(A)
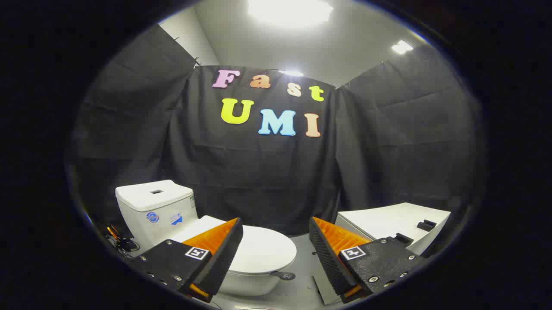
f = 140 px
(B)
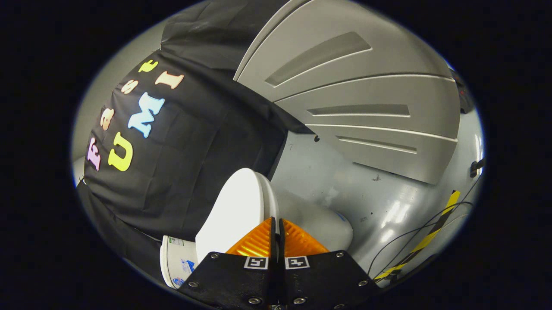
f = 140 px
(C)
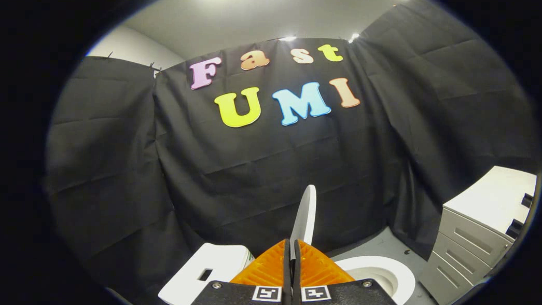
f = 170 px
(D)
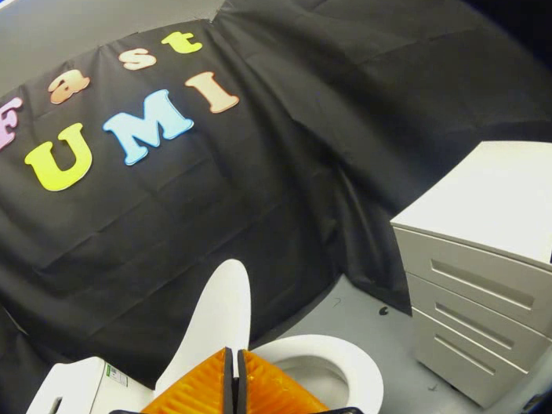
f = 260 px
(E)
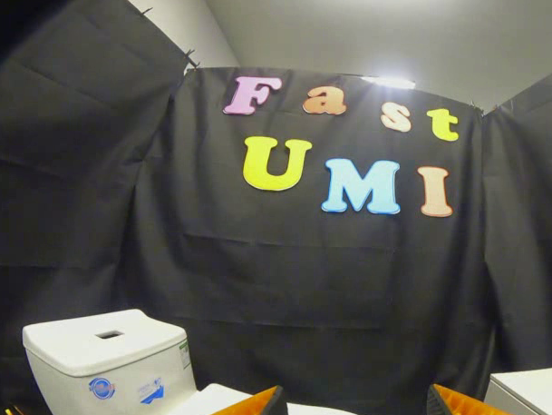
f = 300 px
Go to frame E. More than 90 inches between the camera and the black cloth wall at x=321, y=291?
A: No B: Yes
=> A
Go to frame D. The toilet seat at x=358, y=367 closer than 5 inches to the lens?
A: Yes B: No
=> B
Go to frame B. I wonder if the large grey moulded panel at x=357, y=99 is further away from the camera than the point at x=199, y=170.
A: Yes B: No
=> B
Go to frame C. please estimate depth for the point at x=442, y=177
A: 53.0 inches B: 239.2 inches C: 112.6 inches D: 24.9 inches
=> D
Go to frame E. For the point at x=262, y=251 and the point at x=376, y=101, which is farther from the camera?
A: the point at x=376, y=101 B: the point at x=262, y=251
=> A
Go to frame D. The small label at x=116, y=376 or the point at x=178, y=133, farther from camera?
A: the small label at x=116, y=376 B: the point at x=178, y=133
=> B
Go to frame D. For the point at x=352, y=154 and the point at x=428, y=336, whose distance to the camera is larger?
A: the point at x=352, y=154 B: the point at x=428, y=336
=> A
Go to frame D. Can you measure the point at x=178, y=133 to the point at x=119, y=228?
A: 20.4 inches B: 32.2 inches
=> A
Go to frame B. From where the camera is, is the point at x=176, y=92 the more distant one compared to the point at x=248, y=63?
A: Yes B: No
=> A
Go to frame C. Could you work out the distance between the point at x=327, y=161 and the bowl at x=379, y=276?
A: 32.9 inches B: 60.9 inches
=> A
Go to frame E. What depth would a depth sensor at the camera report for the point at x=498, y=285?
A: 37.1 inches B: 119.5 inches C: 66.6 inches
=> A
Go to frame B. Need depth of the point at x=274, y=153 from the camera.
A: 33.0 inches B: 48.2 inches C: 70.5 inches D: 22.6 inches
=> B
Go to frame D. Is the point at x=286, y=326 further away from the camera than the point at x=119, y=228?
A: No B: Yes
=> B
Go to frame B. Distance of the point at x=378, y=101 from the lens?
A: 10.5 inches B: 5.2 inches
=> B
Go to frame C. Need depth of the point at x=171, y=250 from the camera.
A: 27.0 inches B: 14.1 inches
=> A
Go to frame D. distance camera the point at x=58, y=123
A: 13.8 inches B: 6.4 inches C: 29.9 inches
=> C
